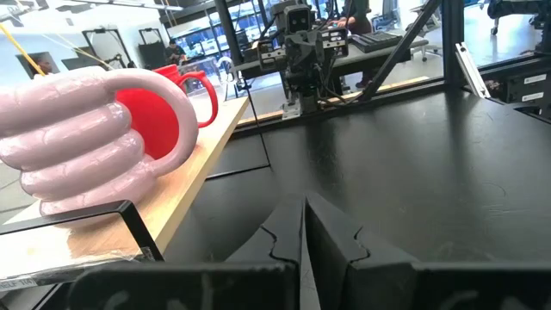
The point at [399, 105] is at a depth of 68.2 centimeters.
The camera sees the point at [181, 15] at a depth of 417.5 centimeters.
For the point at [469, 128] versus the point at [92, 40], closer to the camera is the point at [469, 128].
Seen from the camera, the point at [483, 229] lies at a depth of 29.2 centimeters.
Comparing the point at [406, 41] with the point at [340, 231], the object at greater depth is the point at [406, 41].
